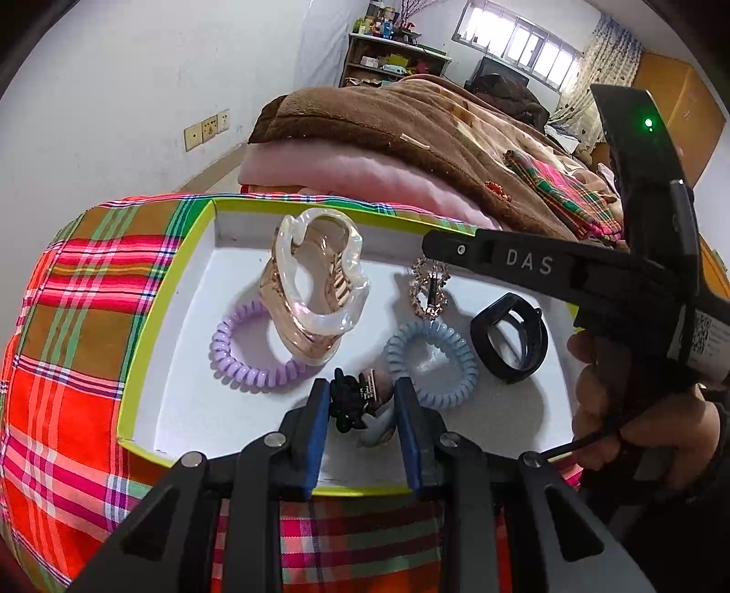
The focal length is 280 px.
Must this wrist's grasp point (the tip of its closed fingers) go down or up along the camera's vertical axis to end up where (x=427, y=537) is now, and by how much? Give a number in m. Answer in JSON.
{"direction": "down", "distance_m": 0.075}

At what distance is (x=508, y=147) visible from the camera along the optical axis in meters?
0.62

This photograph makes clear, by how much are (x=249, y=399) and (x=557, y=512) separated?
13.2 cm

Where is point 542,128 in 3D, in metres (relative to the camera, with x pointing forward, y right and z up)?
(1.503, 1.439, 1.471)

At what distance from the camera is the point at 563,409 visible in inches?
6.22

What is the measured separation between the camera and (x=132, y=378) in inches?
3.39

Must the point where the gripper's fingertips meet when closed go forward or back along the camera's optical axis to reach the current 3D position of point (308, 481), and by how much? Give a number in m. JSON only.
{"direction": "back", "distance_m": 0.060}

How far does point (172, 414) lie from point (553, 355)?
25.7 centimetres

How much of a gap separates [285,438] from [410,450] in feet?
0.13

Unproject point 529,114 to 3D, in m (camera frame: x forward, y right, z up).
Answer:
(1.417, 1.271, 1.504)

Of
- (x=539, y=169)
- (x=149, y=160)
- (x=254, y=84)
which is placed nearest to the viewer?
(x=539, y=169)

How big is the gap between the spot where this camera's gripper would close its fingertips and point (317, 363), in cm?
2.3

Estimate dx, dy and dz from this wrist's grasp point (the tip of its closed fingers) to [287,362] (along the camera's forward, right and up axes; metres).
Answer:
(0.002, -0.036, 0.011)

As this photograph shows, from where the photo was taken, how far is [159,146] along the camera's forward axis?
602mm

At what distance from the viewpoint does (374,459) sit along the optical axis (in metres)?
0.12

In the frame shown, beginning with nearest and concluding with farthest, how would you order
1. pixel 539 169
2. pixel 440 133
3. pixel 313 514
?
pixel 313 514 < pixel 440 133 < pixel 539 169

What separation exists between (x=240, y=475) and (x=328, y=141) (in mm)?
353

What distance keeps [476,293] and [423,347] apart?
0.07 meters

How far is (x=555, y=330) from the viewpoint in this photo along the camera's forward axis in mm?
195

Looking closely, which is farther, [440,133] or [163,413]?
[440,133]

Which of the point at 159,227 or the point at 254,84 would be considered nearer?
the point at 159,227

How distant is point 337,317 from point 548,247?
0.08m

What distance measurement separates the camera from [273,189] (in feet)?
1.18

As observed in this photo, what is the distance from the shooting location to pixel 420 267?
0.619 feet

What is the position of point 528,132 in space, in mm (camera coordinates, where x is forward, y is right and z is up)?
(1121, 939, 1020)

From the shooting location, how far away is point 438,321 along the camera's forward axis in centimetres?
16.8

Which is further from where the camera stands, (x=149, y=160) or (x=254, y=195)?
(x=149, y=160)
